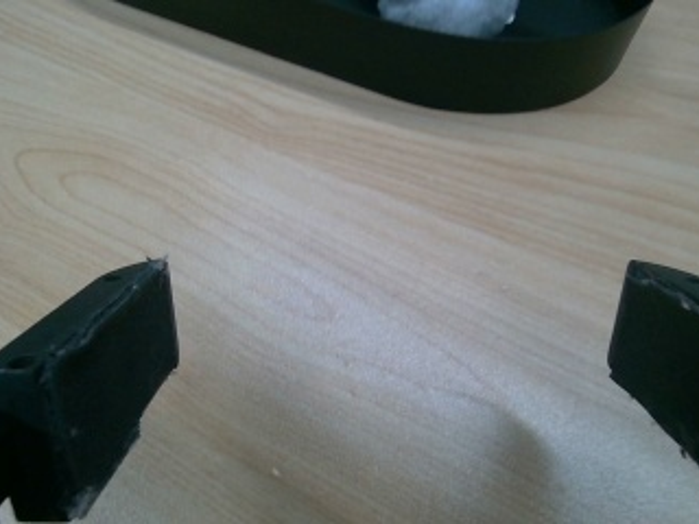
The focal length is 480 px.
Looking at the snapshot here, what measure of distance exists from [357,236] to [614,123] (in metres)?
0.114

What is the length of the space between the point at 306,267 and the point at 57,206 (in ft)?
0.272

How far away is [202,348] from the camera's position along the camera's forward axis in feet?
0.402

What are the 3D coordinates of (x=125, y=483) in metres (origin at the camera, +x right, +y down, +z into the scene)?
(-0.049, 0.049, 0.104)

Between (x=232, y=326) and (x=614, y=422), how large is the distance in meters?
0.098

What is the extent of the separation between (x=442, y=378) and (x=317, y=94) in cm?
12.0

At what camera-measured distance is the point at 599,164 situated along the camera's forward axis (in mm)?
165

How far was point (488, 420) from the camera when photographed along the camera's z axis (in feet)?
0.371

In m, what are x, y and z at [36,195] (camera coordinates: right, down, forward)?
(-0.101, -0.021, 0.152)

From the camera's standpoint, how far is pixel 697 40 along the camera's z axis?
21.5 centimetres

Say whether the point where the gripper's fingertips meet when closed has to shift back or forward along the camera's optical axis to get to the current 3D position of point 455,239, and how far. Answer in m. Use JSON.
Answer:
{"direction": "forward", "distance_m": 0.033}

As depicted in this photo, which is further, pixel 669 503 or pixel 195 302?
pixel 195 302

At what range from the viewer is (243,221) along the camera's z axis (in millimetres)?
147

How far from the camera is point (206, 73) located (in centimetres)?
19.2

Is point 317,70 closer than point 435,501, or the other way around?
point 435,501

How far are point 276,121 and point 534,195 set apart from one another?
0.095 metres

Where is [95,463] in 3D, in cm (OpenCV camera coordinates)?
(-3.5, 2.8, 6.6)

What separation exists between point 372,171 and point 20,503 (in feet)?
0.420

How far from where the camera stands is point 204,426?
11.1 cm

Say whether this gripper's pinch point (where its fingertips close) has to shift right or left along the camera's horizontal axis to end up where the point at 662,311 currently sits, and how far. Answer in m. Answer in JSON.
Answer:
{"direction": "right", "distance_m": 0.043}

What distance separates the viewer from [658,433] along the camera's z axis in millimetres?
112

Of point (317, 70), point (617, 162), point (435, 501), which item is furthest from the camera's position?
point (317, 70)

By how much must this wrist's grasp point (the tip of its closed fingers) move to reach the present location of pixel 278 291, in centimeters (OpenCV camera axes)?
(-2.9, 0.2, 2.0)

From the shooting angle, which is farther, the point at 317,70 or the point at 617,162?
the point at 317,70

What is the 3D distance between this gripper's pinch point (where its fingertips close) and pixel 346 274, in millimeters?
27

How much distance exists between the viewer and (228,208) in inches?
5.91

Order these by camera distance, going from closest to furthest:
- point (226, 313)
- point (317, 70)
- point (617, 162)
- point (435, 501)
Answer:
1. point (435, 501)
2. point (226, 313)
3. point (617, 162)
4. point (317, 70)
